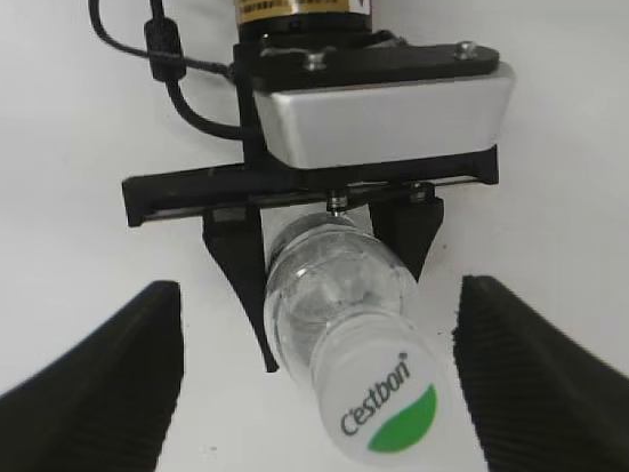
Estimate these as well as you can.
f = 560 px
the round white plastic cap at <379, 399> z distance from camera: 130mm
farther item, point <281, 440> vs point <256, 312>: point <281, 440>
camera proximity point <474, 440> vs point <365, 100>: point <365, 100>
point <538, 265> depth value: 318mm
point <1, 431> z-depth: 71mm
